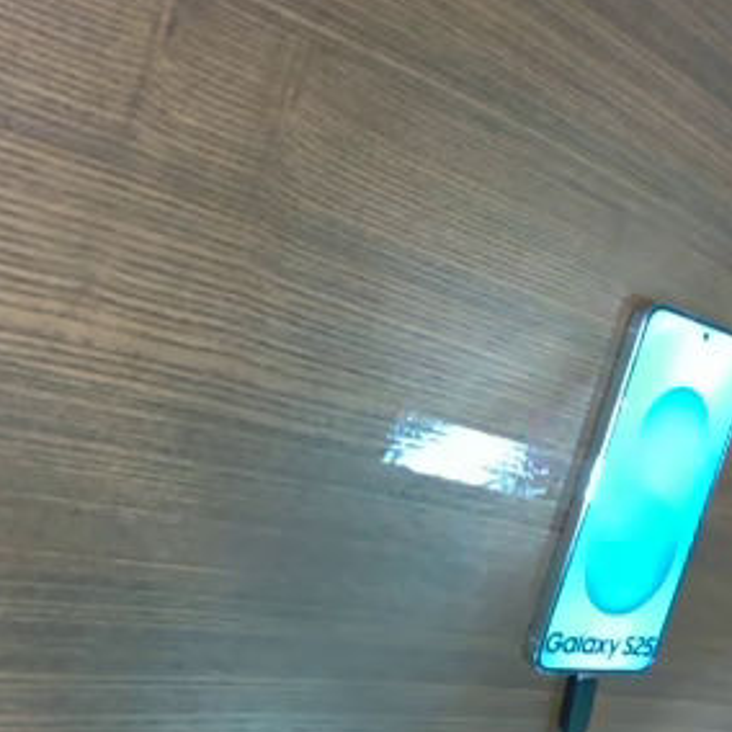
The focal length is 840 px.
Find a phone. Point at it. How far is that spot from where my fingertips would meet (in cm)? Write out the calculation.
Where the fingertips would meet: pixel (356, 725), depth: about 9.5 cm
Phone: pixel (686, 362), depth: about 31.5 cm
Ahead = object depth - fingertip depth = 31.5 - 9.5 = 22.0 cm
Right of the fingertips: about 12.3 cm
Down from the fingertips: about -5.9 cm
Straight-line distance = sqrt(ahead^2 + right^2 + down^2) = sqrt(22.0^2 + 12.3^2 + (-5.9)^2) = 25.9 cm
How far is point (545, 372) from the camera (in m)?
0.29
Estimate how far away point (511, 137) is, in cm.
26.1
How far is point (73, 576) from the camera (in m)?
0.22
